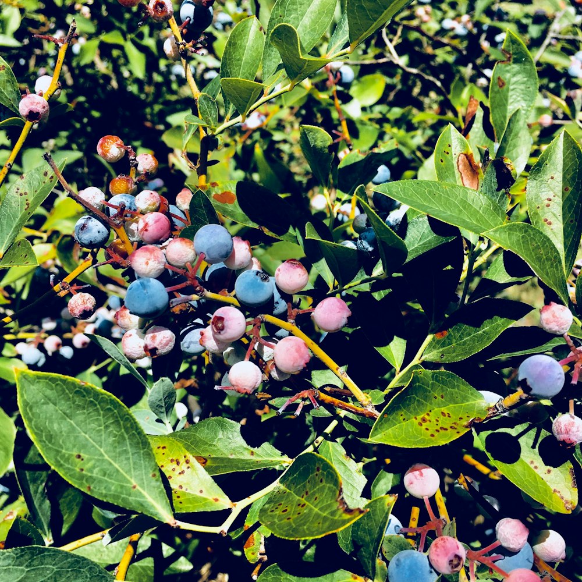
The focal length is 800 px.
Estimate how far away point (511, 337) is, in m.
0.258
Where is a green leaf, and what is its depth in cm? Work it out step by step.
Position in the image: (92, 441)
Endpoints: (18, 372), (172, 518)
Span in pixels = √((172 − 18)² + (518 − 372)²) = 212 px
Real span ≈ 5.7 cm
Depth = focal length × real span / span in pixels = 800 × 5.7 / 212 = 21.5 cm
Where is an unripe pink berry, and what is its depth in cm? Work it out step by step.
Position in the image: (331, 314)
Endpoints: (315, 322), (347, 306)
Span in pixels = √((347 − 315)² + (322 − 306)²) = 36 px
Real span ≈ 1.1 cm
Depth = focal length × real span / span in pixels = 800 × 1.1 / 36 = 24.4 cm
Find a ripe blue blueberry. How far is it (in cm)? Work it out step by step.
Position in the image: (541, 376)
Endpoints: (521, 364), (562, 387)
Span in pixels = √((562 − 521)² + (387 − 364)²) = 47 px
Real span ≈ 1.3 cm
Depth = focal length × real span / span in pixels = 800 × 1.3 / 47 = 22.1 cm
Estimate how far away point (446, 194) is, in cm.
23.5
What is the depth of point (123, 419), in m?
0.217
